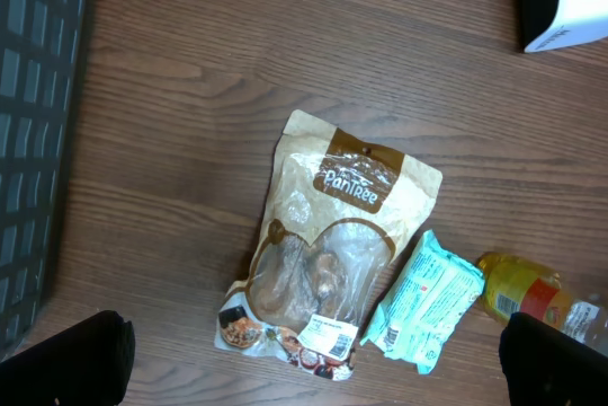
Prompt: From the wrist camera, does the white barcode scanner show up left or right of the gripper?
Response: Right, no doubt.

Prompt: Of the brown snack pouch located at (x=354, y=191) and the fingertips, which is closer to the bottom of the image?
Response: The fingertips are closer to the bottom edge than the brown snack pouch located at (x=354, y=191).

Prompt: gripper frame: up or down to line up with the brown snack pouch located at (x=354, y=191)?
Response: Go down.

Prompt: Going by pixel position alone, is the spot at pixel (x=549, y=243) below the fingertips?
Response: No.

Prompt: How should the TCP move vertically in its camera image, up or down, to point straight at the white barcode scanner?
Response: It's up.

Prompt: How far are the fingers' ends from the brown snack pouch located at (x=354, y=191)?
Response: 24.5 cm, roughly.

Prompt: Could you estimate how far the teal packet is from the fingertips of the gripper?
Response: I'd put it at 27.3 cm.

